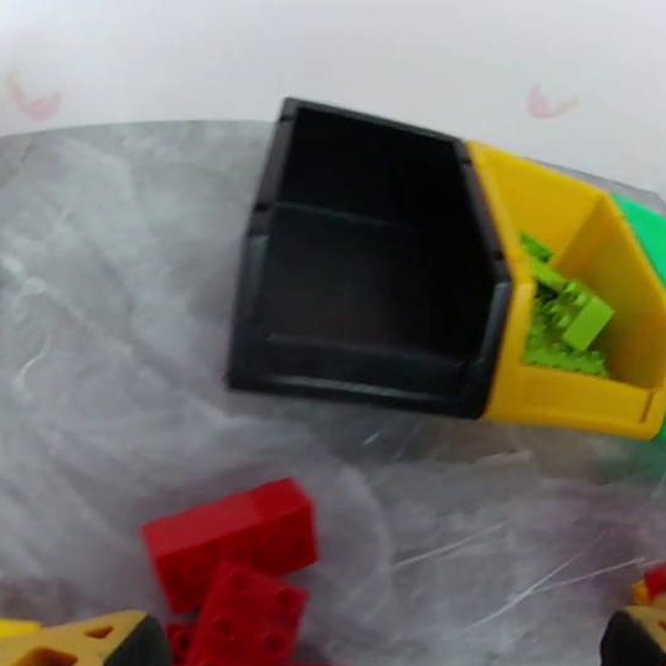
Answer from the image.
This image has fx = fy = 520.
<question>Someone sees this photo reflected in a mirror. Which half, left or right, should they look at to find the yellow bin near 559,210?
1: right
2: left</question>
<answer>2</answer>
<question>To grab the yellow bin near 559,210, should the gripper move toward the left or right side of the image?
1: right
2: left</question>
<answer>1</answer>
